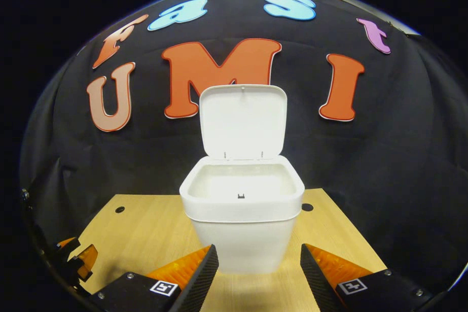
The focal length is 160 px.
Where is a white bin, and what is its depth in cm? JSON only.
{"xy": [243, 188], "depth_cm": 43.5}
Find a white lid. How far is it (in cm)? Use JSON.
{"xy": [243, 109], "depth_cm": 32.1}
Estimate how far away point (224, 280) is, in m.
0.331
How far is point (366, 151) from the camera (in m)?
0.592
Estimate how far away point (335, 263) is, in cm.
9.7
